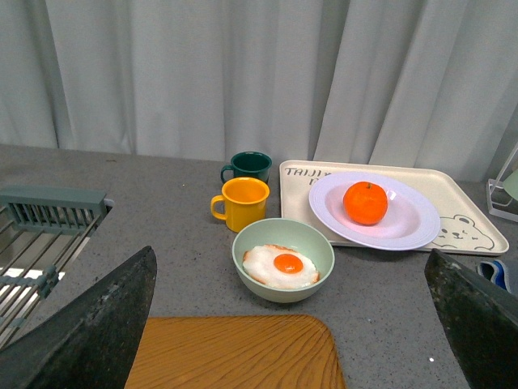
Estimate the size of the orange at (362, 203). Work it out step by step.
Actual span ≈ 7.2 cm
Edge pixels: (343, 203), (387, 203)
Span in pixels = 387 − 343 = 44 px
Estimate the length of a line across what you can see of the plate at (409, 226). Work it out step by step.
Actual span ≈ 22.5 cm
Edge pixels: (311, 189), (438, 232)
Span in pixels = √((438 − 311)² + (232 − 189)²) = 134 px
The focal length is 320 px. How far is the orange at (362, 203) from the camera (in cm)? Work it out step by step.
Distance from the camera = focal length × actual span / span in pixels = 320 × 7.2 / 44 = 52.4 cm
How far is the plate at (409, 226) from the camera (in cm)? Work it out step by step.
Distance from the camera = focal length × actual span / span in pixels = 320 × 22.5 / 134 = 53.7 cm
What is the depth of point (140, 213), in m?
0.57
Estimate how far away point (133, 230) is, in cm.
53.1
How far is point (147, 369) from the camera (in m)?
0.33
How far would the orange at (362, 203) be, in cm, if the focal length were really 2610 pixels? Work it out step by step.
Distance from the camera = focal length × actual span / span in pixels = 2610 × 7.2 / 44 = 427.1 cm
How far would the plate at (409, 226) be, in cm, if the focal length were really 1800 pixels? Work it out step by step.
Distance from the camera = focal length × actual span / span in pixels = 1800 × 22.5 / 134 = 302.2 cm
